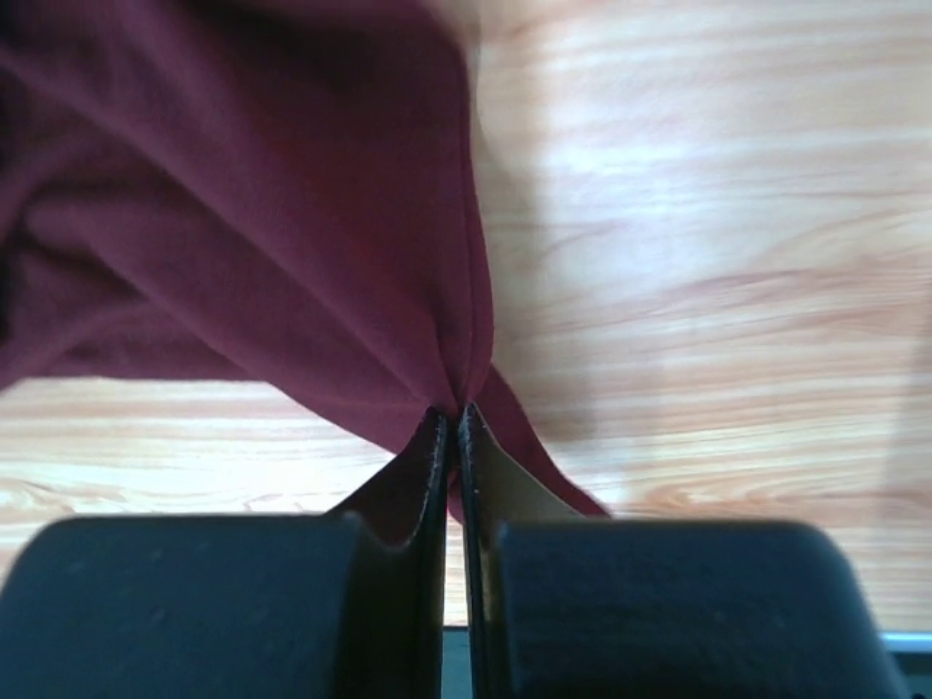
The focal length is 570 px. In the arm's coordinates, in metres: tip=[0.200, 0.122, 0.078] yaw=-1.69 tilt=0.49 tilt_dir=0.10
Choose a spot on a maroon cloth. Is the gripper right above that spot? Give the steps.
Maroon cloth: at (238, 195)
Spot straight below the gripper: (470, 364)
Gap right in the picture ~ -0.078 m
Gap up in the picture ~ 0.052 m
Picture right, in the arm's axes = (cos(yaw), sin(yaw)) = (cos(-1.69), sin(-1.69)) = (-0.119, -0.993)
Picture up, in the arm's axes = (-sin(yaw), cos(yaw)) = (0.993, -0.119)
Move = gap right * picture right + gap up * picture up = -0.078 * (-0.119, -0.993) + 0.052 * (0.993, -0.119) = (0.061, 0.071) m
Target = tip + move = (0.200, 0.122) + (0.061, 0.071) = (0.261, 0.193) m
Distance to move = sqrt(0.061**2 + 0.071**2) = 0.094 m
Lined up (within 0.02 m)? 0.094 >= 0.02, so no
